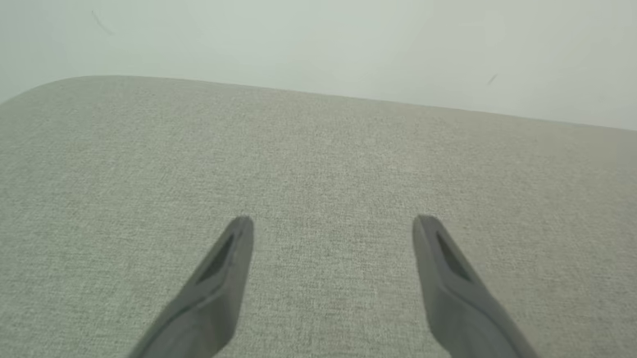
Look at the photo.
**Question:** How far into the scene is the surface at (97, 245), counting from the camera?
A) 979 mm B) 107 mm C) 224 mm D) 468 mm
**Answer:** C)

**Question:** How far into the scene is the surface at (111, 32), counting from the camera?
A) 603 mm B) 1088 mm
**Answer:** A)

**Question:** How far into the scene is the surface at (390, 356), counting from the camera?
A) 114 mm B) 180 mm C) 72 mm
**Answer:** B)

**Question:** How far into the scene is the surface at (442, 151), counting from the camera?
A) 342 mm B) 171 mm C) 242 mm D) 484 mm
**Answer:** A)

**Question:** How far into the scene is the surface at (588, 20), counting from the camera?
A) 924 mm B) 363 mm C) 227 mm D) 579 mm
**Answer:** D)

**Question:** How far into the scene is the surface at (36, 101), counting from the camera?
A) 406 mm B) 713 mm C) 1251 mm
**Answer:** A)

